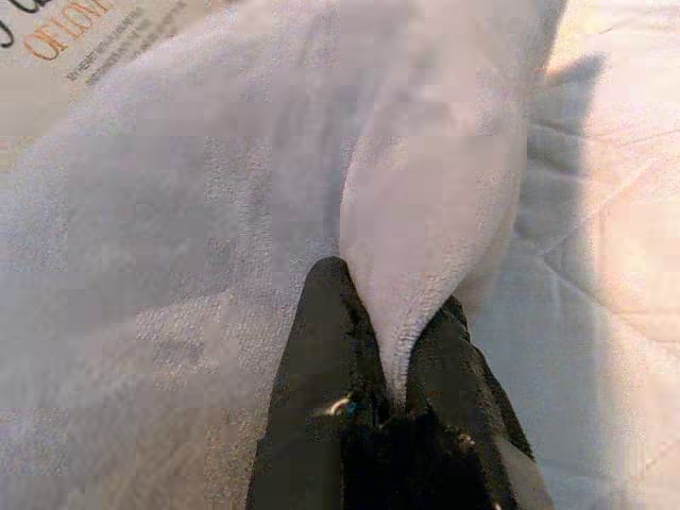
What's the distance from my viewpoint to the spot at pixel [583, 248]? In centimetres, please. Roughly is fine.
21 centimetres.
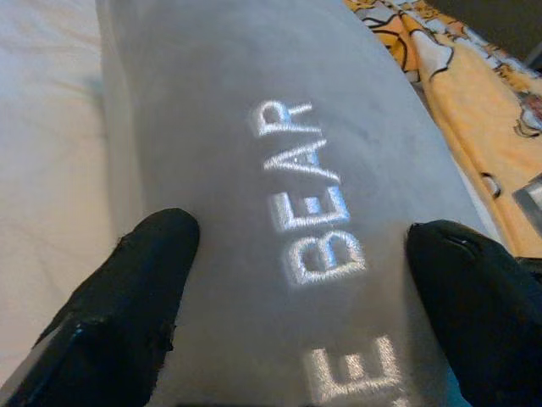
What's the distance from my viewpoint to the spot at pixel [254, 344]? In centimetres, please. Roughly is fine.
9 centimetres.
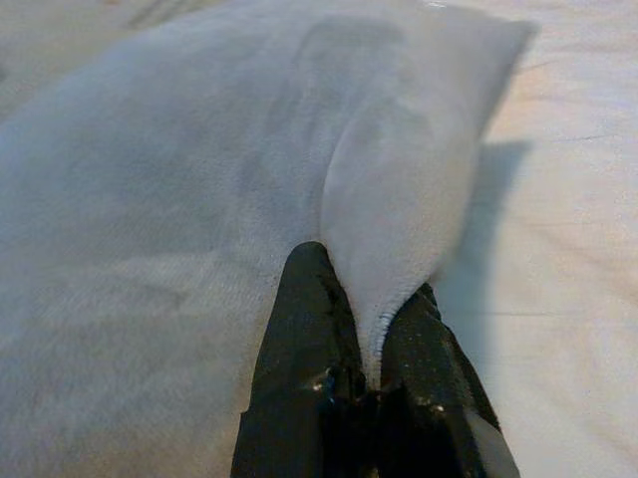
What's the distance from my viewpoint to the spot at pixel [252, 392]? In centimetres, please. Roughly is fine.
6 centimetres.
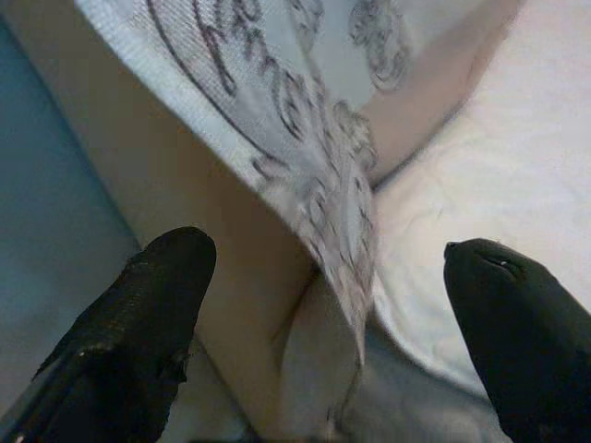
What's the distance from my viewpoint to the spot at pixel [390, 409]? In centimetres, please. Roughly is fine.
36 centimetres.
